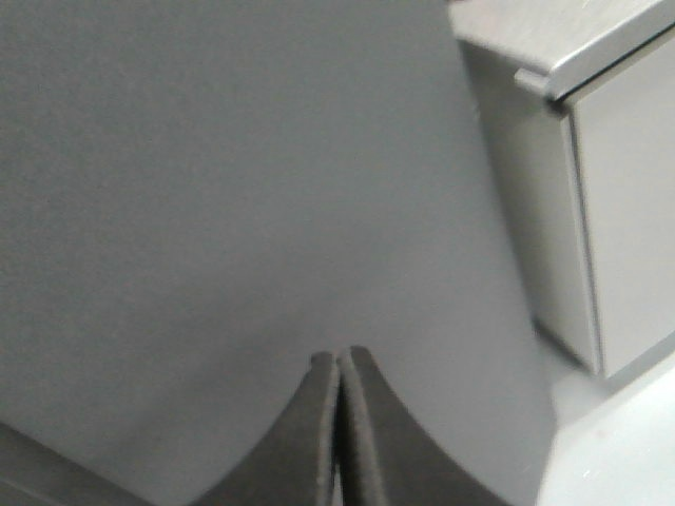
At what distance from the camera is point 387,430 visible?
8.0 centimetres

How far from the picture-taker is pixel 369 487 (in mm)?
66

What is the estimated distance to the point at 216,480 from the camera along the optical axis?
16.7 centimetres

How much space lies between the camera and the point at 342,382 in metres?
0.097

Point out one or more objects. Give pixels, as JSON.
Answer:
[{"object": "plain grey panel", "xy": [232, 190]}]

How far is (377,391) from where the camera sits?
9.2 centimetres

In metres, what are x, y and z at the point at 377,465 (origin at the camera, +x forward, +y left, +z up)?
(0.070, -0.005, -0.030)

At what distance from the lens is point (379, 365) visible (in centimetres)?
37.2

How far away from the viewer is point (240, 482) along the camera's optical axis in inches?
2.62

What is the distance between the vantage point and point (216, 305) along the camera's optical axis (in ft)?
0.513

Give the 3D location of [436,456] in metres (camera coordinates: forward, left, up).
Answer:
(0.073, -0.013, -0.030)
